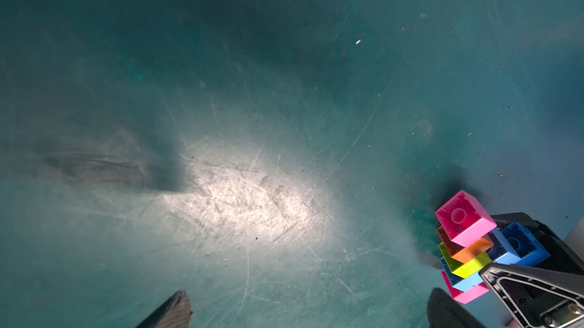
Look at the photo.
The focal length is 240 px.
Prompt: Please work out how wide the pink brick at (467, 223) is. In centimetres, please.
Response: Around 3.6 centimetres across.

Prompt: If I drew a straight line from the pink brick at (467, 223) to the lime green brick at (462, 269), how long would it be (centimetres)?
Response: Roughly 5.1 centimetres.

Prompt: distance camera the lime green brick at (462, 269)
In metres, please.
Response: I'd say 0.216 metres.

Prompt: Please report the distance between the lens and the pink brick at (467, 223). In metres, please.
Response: Depth: 0.196 metres.

